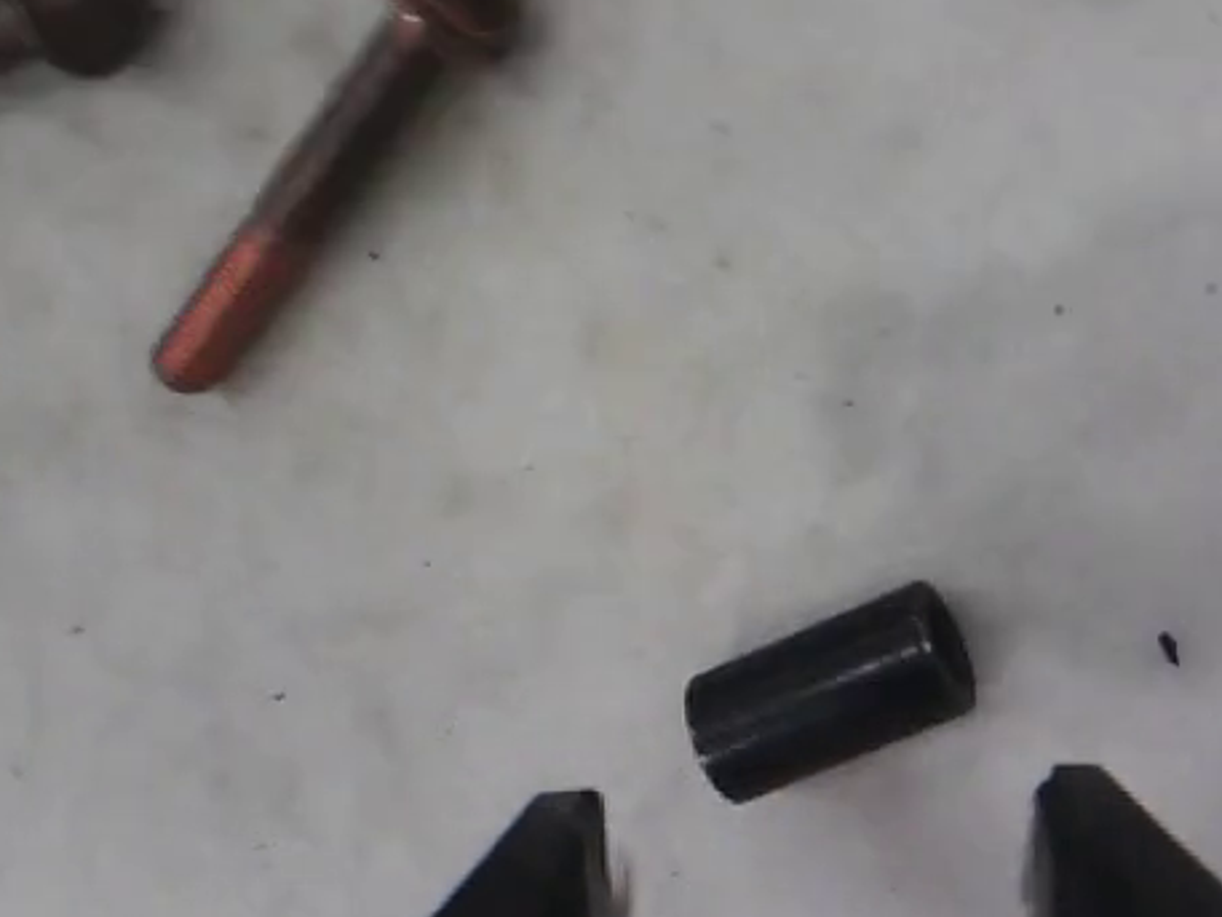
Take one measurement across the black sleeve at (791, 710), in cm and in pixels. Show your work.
Real size: about 3.3 cm
Opposite edges: (697, 750), (963, 638)
Apparent size = sqrt((963 - 697)^2 + (750 - 638)^2) = 289 px
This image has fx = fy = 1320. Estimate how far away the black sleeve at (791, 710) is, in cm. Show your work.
Distance = focal length * real size / apparent size = 1320 * 3.3 / 289 = 15.1 cm
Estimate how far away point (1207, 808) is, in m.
0.15
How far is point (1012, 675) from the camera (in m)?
0.15
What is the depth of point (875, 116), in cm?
14.5
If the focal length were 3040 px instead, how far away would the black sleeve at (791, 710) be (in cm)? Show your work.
Distance = focal length * real size / apparent size = 3040 * 3.3 / 289 = 34.7 cm
